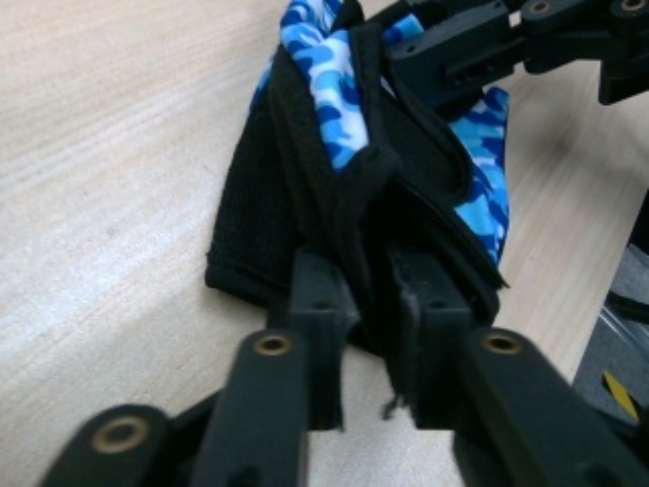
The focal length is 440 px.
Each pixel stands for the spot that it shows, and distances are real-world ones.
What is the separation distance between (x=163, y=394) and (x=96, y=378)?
1.3 cm

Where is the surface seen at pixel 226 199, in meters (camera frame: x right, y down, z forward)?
(-0.025, -0.011, 0.114)

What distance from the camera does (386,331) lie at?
0.276 feet

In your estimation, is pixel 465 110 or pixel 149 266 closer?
pixel 149 266

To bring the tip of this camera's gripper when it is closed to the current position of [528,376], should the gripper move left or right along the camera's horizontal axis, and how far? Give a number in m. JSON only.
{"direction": "right", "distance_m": 0.018}

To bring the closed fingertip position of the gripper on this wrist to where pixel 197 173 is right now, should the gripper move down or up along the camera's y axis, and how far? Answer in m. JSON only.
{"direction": "up", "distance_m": 0.026}

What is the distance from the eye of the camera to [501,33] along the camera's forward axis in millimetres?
125

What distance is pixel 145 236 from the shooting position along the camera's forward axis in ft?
0.34

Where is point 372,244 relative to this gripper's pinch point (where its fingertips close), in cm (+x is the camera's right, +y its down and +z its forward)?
(0.0, -0.7, -2.4)

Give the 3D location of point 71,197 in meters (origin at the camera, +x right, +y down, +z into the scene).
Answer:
(-0.058, -0.011, 0.101)

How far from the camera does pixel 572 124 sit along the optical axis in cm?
20.9

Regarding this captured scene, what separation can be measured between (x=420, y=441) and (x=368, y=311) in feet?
0.15

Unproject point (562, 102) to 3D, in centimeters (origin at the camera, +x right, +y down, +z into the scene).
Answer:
(11.7, -6.9, 21.5)

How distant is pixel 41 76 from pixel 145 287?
0.202ft

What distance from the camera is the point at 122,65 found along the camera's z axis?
0.12 meters

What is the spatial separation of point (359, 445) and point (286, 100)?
82 millimetres

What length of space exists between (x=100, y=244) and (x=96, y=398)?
33 millimetres

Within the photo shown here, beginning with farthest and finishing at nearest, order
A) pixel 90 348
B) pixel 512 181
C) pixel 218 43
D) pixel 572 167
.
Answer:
pixel 572 167
pixel 512 181
pixel 218 43
pixel 90 348

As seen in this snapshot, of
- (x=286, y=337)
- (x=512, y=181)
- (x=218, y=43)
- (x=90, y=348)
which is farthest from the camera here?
(x=512, y=181)

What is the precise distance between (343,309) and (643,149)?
22.8 cm

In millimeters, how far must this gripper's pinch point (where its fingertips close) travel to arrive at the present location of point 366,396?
31

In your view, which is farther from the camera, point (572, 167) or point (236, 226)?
point (572, 167)

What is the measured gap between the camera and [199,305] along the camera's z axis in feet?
0.34

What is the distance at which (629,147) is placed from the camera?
0.727 ft

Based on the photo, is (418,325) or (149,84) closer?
(418,325)

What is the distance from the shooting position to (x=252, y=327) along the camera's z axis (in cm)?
9.5

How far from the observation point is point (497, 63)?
13.2 cm
